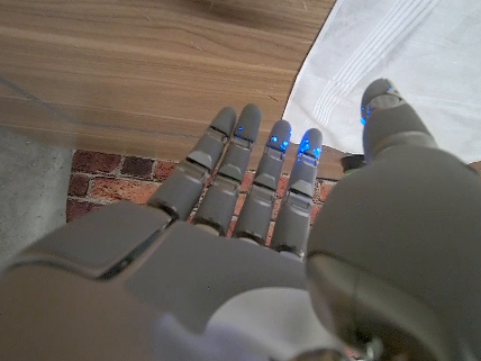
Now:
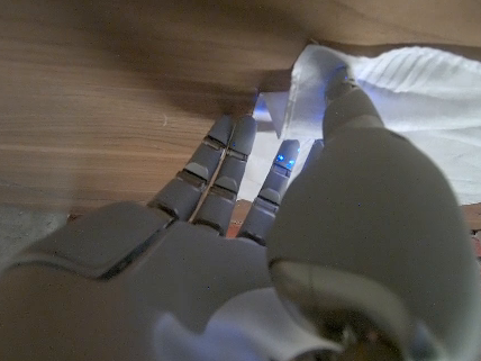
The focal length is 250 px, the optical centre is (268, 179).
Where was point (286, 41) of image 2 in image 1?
out of view
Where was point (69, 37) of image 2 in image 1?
out of view
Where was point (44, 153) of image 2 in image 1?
[74, 48]
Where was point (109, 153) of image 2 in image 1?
[142, 52]
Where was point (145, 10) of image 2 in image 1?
out of view
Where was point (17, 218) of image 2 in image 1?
[25, 147]
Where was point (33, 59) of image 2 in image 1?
out of view
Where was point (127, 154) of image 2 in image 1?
[160, 55]
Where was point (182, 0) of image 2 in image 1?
out of view
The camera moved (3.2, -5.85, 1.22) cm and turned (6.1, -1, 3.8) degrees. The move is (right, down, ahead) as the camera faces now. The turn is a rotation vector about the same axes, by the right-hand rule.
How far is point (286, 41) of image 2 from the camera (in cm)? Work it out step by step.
Same point in image 1: out of view, so can't triangulate
Depth by eye ≈ 11.4 cm
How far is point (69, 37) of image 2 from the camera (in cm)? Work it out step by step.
Same point in image 1: out of view, so can't triangulate
Depth by eye ≈ 11.7 cm
